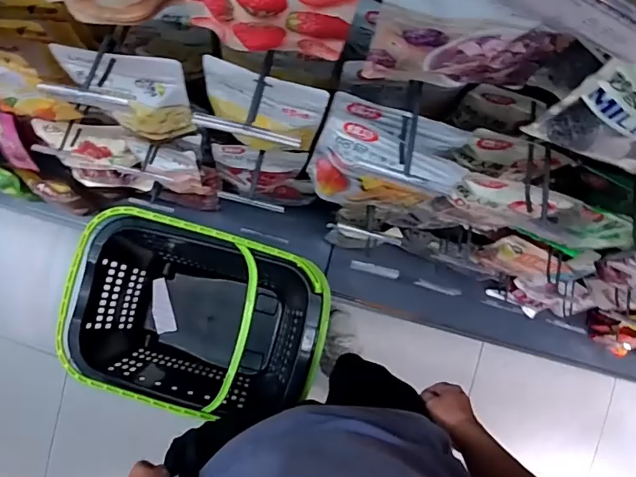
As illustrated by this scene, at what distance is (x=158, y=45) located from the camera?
2.073ft

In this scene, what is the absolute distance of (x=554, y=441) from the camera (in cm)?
155.8

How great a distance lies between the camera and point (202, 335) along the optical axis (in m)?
1.373

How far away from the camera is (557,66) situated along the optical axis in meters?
0.419

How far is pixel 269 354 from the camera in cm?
134.1

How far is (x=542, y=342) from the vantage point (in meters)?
1.398

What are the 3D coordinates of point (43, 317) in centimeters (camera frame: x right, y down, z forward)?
(-87.3, 24.7, 146.1)

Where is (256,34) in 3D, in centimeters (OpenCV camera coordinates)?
(-4.6, -16.3, 38.5)

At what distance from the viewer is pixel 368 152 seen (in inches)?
22.51

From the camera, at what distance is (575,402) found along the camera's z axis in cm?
154.6

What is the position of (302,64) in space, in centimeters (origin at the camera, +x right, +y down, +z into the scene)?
(-1.5, -21.4, 60.7)

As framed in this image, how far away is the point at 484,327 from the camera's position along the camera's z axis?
1.328 metres
